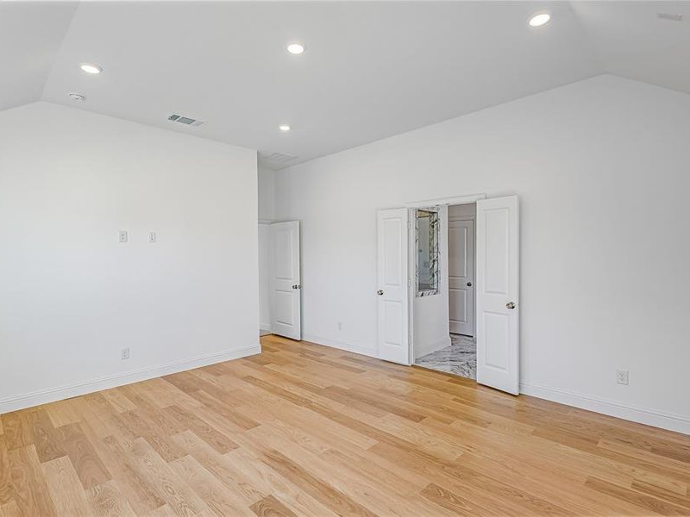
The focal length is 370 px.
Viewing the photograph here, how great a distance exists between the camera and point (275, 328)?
6.83 metres

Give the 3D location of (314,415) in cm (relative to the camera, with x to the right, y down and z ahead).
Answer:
(-28, 144, 335)

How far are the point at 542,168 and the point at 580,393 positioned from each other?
2.19 metres

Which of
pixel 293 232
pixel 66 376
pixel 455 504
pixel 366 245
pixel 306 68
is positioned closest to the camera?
pixel 455 504

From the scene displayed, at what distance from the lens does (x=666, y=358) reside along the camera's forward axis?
304 cm

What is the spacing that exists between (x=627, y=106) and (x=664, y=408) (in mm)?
2562

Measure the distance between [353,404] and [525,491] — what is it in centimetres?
169

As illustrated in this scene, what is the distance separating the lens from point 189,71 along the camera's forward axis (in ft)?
10.0

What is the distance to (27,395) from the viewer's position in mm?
3554

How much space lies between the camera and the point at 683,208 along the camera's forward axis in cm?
296

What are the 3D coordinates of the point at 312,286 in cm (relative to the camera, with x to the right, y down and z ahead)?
(-55, 47, 618)

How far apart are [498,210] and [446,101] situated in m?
1.26

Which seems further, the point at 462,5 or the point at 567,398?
the point at 567,398

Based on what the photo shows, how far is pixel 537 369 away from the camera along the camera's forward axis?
12.2ft

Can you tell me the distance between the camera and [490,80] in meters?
3.34

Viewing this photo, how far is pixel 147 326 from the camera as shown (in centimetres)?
441

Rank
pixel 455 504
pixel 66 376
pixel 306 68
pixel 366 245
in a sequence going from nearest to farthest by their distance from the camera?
1. pixel 455 504
2. pixel 306 68
3. pixel 66 376
4. pixel 366 245

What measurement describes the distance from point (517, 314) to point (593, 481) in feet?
5.54

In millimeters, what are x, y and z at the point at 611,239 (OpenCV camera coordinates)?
(2364, -172, 3285)

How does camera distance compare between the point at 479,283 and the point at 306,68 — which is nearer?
the point at 306,68

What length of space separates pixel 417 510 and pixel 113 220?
13.5 feet

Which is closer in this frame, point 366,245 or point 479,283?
point 479,283

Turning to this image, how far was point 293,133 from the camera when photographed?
4764mm
